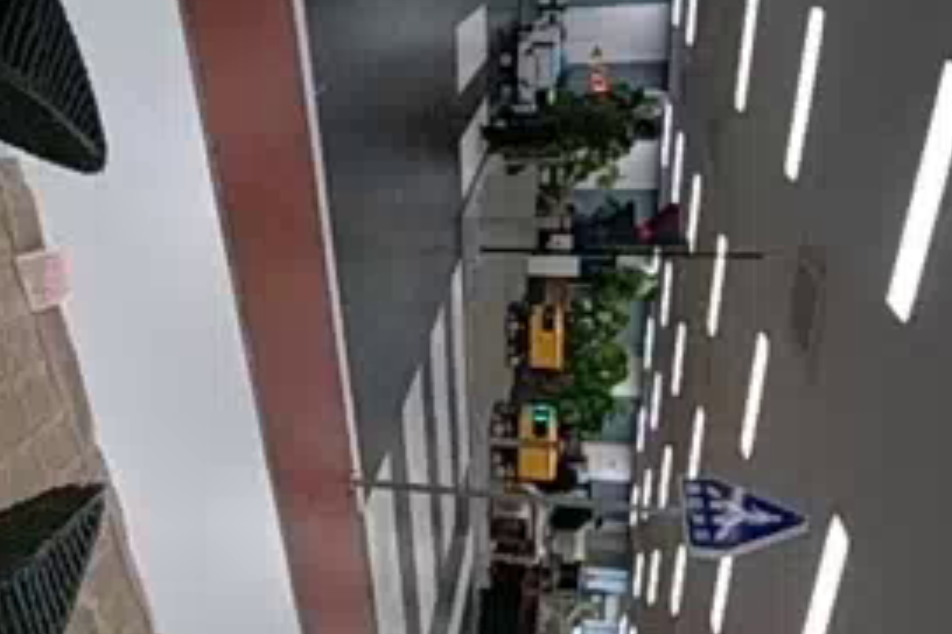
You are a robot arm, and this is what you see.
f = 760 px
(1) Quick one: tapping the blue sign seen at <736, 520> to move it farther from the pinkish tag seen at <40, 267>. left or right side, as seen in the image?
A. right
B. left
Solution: B
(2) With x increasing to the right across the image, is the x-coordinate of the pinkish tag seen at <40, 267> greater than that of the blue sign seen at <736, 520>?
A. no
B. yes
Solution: A
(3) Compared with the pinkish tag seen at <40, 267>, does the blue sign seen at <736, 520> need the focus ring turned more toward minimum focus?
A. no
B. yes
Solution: A
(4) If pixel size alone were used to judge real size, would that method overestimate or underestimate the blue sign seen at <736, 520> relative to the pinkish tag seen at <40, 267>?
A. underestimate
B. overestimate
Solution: A
